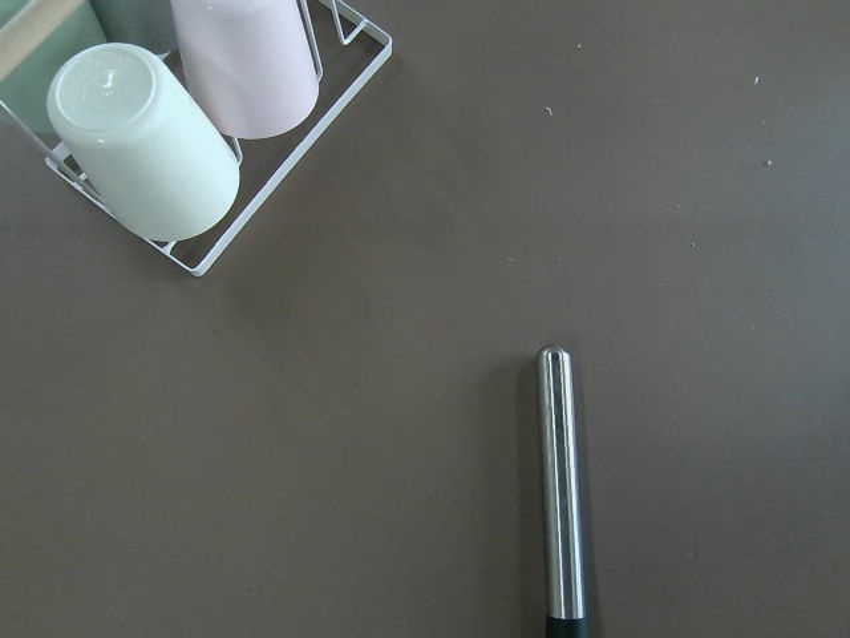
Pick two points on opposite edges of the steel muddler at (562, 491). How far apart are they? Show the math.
Real size ≈ 2.3 cm
Edge pixels: (544, 493), (580, 491)
Size in the image = √((580 - 544)² + (493 - 491)²) = 36 px
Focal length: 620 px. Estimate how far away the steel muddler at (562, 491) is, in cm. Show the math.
Distance = focal length × real size / size in the image = 620 × 2.3 / 36 = 39.6 cm
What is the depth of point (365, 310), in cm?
43.5
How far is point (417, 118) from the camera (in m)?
0.466
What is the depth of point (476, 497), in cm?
41.6
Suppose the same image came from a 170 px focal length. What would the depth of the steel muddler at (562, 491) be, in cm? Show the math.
Distance = focal length × real size / size in the image = 170 × 2.3 / 36 = 10.9 cm
